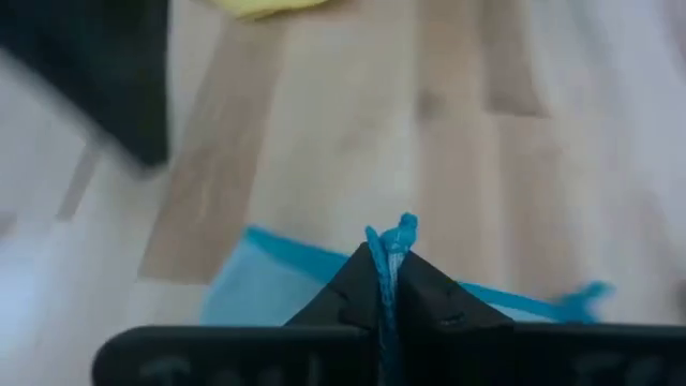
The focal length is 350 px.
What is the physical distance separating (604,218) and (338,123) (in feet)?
0.497

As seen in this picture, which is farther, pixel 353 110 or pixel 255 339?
pixel 353 110

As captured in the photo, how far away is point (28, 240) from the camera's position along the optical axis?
0.572 feet

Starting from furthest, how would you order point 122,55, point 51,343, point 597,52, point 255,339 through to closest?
point 597,52, point 51,343, point 122,55, point 255,339

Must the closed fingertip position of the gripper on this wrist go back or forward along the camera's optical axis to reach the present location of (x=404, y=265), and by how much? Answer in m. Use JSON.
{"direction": "back", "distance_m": 0.023}

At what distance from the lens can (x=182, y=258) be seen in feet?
0.559

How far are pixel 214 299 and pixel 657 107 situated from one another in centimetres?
27.6

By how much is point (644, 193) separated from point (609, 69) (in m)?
0.090

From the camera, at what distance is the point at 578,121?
20.6cm

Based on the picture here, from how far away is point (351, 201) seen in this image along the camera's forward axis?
184 millimetres

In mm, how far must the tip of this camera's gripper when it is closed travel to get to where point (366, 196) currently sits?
78

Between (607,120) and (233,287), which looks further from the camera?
(607,120)

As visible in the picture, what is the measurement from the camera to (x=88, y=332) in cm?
15.6

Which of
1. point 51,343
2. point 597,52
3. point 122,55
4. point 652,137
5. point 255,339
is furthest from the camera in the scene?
point 597,52

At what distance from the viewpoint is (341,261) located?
0.168m

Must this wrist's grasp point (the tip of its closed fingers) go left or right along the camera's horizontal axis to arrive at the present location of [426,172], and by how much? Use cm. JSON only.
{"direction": "right", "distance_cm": 3.4}

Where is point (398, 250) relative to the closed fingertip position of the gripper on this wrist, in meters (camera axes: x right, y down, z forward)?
(0.004, -0.003, -0.012)

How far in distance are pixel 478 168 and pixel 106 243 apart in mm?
198

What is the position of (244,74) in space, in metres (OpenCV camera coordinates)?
(-0.063, -0.077, 0.221)

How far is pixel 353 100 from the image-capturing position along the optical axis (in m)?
0.212

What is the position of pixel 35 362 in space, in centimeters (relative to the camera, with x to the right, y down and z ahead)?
(-13.4, 7.3, 15.0)

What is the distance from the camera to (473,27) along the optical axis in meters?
0.240

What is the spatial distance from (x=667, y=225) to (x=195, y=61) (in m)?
0.287

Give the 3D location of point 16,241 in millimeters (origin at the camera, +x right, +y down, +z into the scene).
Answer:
(-165, 23, 174)

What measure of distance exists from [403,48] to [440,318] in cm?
20.8

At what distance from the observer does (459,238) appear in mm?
176

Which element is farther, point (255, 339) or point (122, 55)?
point (122, 55)
